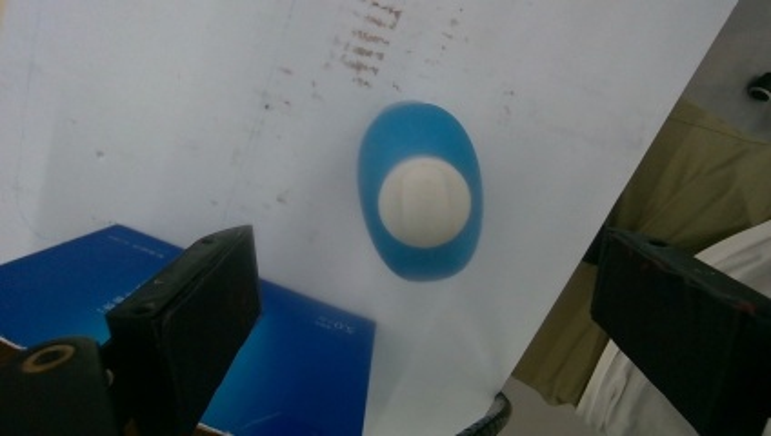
How much is the width of the cap at 422,202? Give it in meters. -> My estimate is 0.031 m.
